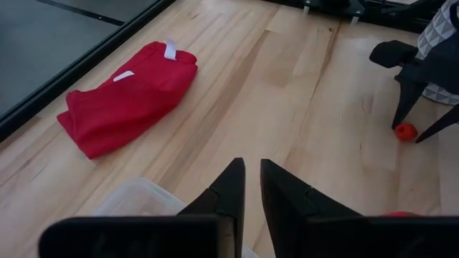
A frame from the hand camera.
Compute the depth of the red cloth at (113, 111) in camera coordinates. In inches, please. Somewhere near 12.6 inches.
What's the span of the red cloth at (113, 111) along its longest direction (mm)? Best guess, 232 millimeters.
